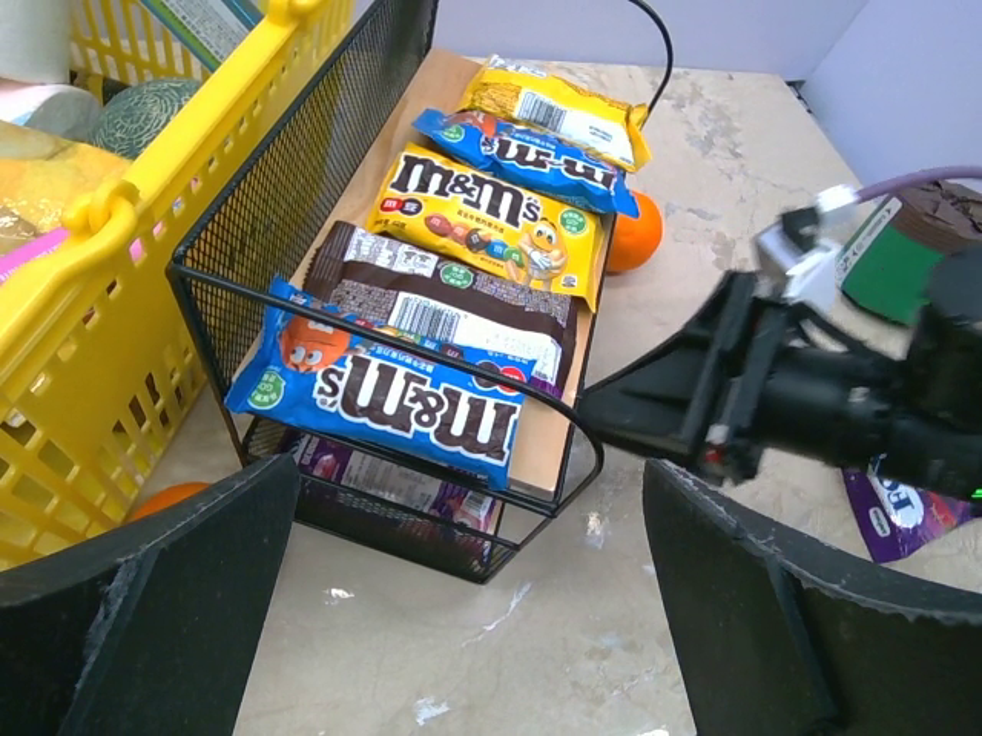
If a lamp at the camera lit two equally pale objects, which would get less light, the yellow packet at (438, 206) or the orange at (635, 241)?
the orange

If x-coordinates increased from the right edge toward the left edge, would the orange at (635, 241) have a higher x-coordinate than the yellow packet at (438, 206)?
no

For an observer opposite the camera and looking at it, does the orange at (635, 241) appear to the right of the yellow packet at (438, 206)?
no

